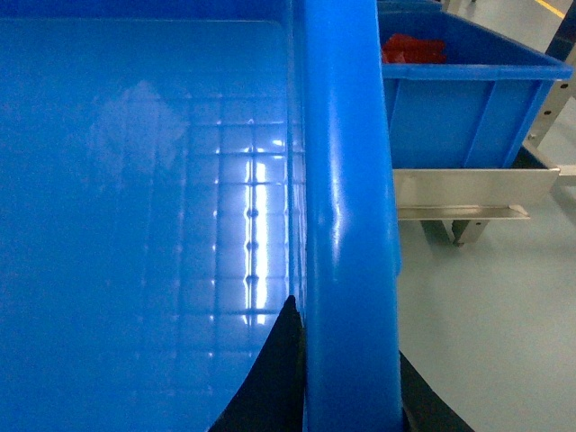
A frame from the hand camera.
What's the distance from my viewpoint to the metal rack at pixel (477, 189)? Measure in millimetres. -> 633
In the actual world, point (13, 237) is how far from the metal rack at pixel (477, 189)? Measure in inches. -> 25.5
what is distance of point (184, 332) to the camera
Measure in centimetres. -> 20.9
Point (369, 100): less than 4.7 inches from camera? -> yes
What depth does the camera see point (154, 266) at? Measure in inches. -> 8.5
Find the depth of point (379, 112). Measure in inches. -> 3.0
